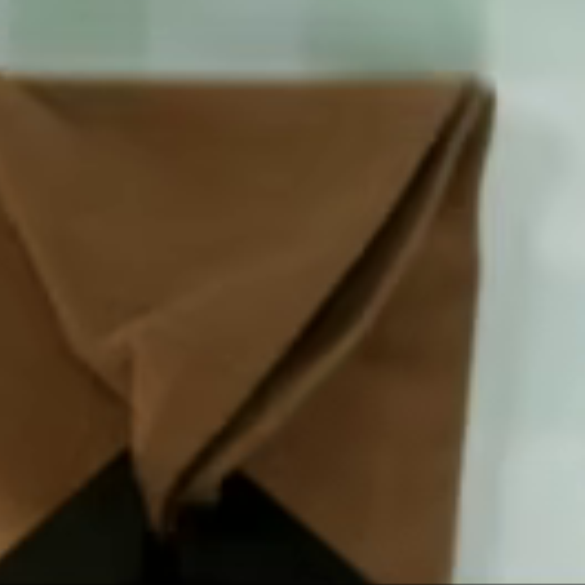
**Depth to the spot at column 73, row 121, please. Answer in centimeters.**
Roughly 24.0 centimeters from the viewpoint.

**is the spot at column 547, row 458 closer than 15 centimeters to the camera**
no

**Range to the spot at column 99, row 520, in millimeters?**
The camera is 148 millimeters from the spot at column 99, row 520.

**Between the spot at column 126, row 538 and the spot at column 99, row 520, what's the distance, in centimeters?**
Looks like 0.7 centimeters.

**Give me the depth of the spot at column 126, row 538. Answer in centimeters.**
Around 14.3 centimeters.

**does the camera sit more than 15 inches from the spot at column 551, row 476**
no

